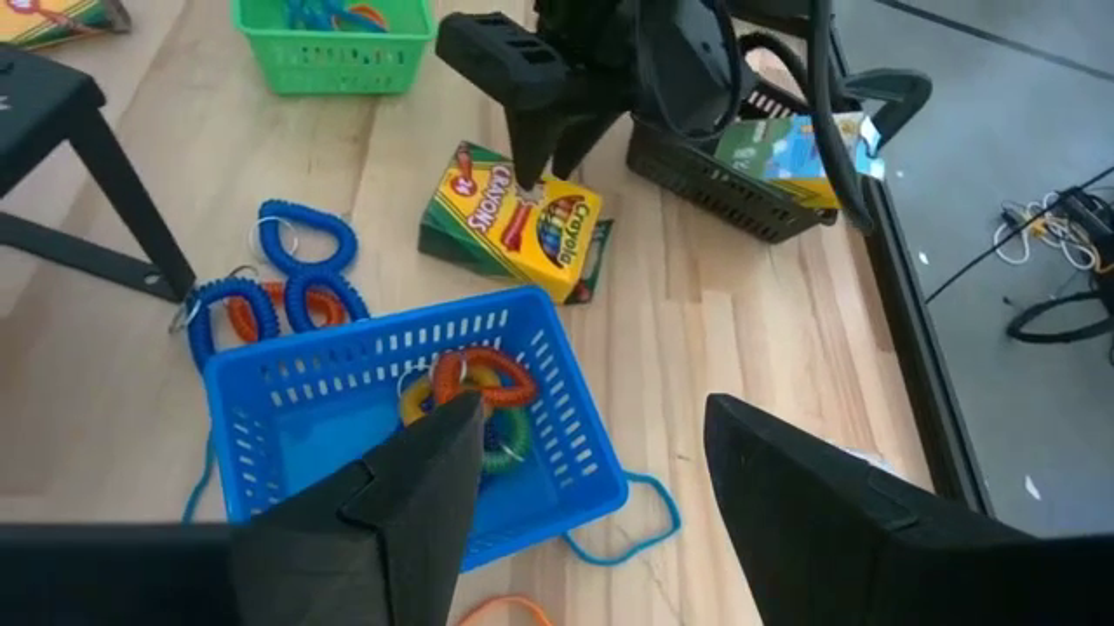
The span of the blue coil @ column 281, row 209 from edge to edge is 2.0 inches.
